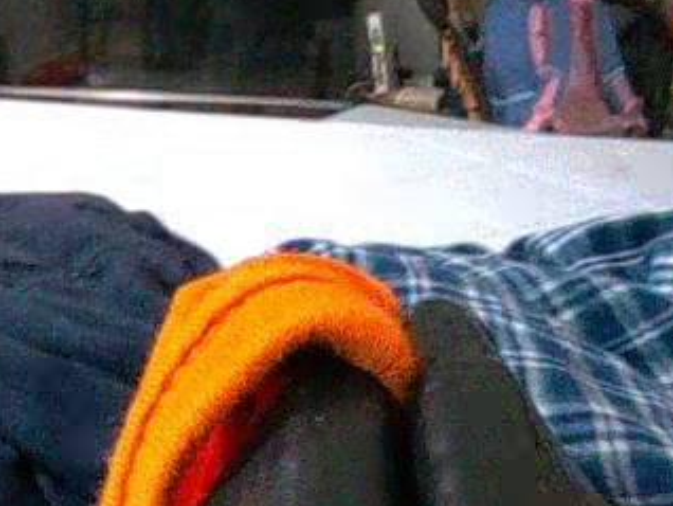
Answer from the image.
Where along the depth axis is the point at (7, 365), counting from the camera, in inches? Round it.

The camera is 12 in from the point at (7, 365).

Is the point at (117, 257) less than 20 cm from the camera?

no

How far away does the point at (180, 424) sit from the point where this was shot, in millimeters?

It's 67 mm away.

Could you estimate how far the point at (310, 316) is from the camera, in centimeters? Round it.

The camera is 7 cm from the point at (310, 316).

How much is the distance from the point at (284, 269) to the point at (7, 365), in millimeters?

My estimate is 244 mm.

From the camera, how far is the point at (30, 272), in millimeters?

349 mm from the camera.

